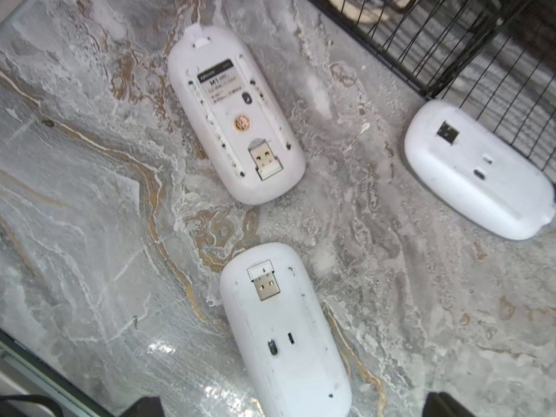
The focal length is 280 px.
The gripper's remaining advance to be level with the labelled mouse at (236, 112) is 4.7 in.
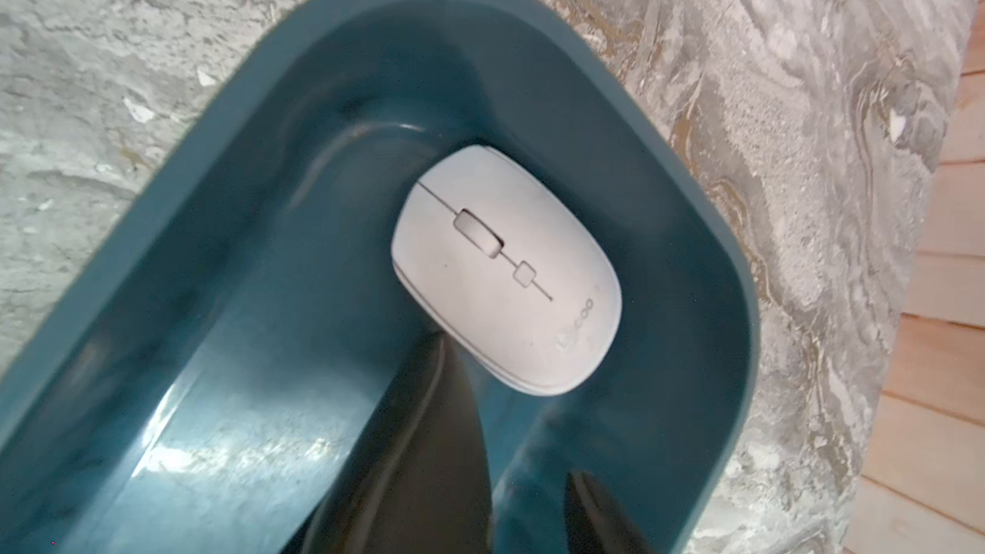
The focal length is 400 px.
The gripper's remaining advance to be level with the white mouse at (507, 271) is 2.3 in.
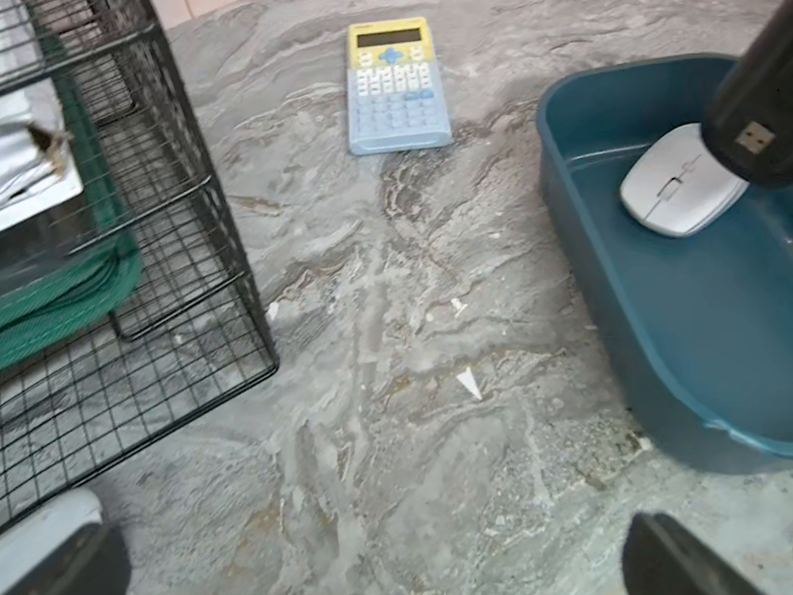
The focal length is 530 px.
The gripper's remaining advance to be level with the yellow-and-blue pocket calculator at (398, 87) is 15.1 in.
